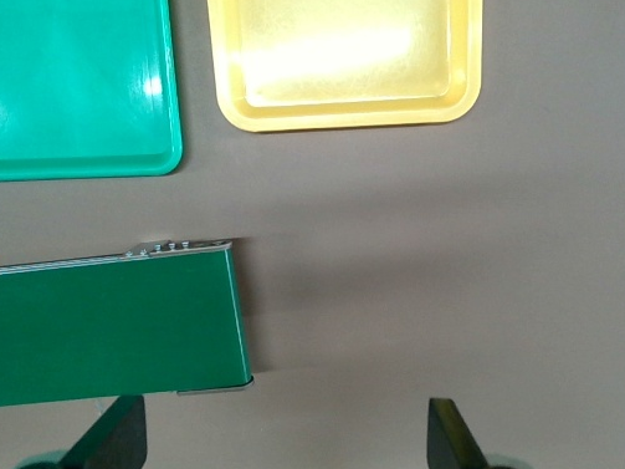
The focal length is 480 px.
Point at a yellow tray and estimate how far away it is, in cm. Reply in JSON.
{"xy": [346, 121], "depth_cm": 49.5}
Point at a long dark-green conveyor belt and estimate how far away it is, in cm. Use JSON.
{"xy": [72, 326], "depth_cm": 50.3}
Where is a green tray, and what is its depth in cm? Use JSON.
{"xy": [60, 166], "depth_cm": 51.9}
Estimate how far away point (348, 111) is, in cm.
49.7
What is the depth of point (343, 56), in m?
0.499
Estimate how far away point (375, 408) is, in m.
0.595
